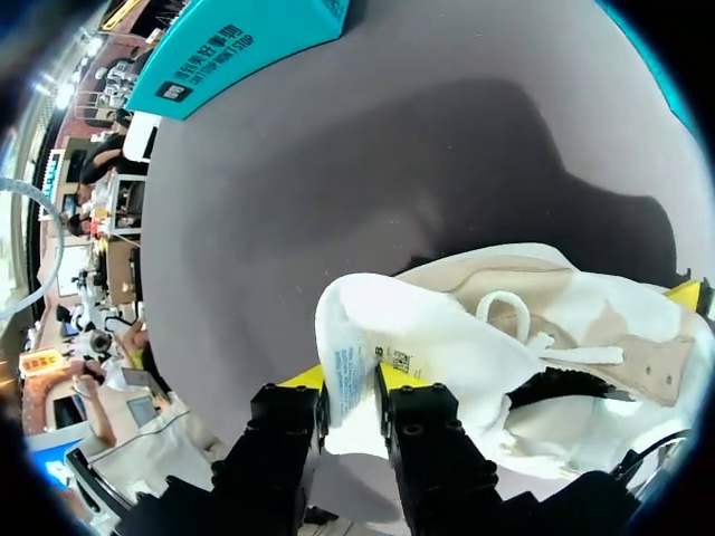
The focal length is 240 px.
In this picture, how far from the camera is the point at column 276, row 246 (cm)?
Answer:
roughly 20.2 centimeters
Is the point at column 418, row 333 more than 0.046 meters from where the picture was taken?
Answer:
yes
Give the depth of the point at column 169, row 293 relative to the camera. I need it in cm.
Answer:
roughly 33.8 centimeters
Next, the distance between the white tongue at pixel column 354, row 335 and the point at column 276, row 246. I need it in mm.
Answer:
roughly 129 millimeters
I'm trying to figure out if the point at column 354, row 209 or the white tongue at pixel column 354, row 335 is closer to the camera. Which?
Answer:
the white tongue at pixel column 354, row 335
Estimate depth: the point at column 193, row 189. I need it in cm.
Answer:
roughly 26.8 centimeters
